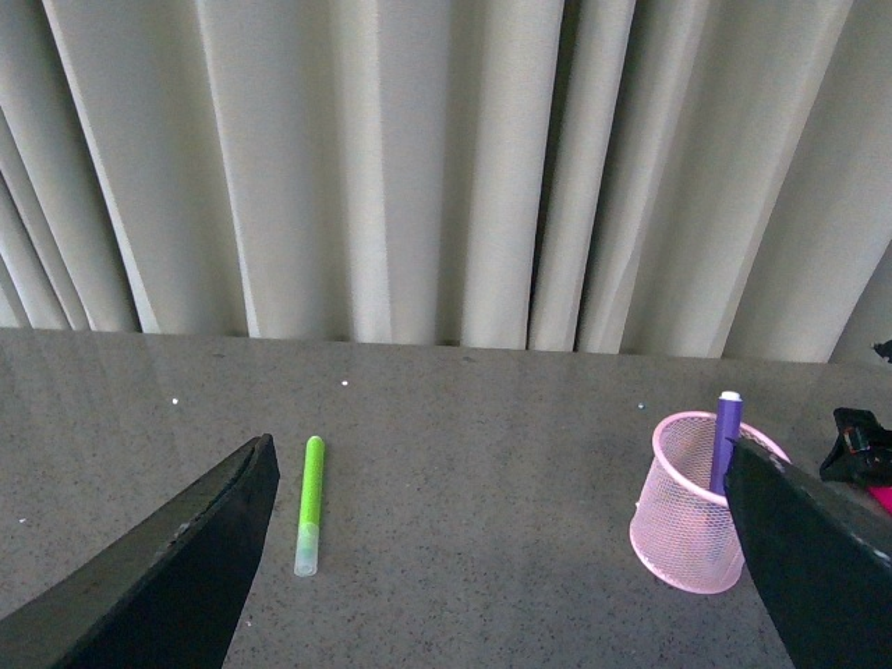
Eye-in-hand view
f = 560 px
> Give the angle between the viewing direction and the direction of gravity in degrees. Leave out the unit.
60
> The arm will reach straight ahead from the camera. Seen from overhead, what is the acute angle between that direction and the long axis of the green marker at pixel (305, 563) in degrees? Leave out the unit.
9
